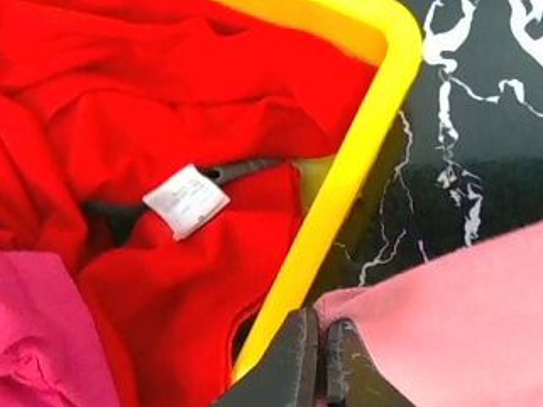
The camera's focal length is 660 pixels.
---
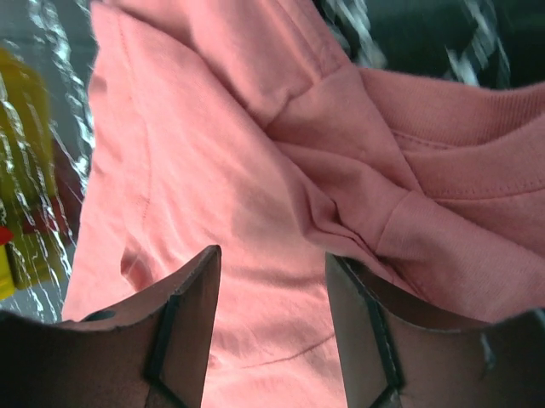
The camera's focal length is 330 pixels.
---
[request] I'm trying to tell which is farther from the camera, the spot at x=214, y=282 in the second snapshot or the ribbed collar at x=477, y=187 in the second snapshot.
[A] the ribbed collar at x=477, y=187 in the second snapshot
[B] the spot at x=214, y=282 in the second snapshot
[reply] [B]
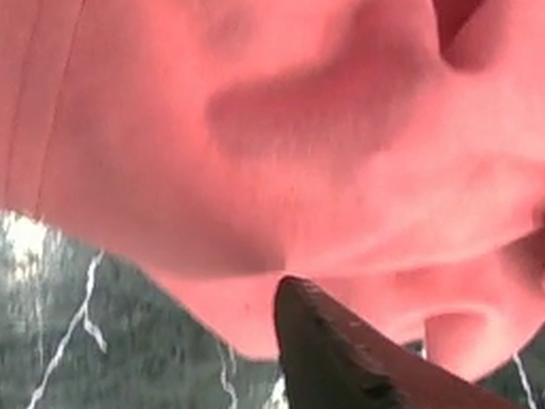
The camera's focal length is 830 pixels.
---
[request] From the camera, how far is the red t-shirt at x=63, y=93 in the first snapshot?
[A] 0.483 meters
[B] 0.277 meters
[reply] [B]
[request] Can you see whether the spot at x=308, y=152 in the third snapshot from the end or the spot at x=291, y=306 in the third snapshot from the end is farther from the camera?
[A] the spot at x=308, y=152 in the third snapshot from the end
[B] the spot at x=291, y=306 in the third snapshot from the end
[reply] [A]
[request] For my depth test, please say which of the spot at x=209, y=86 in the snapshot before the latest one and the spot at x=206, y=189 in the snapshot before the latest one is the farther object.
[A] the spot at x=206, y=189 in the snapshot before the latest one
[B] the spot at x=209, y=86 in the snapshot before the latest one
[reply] [A]
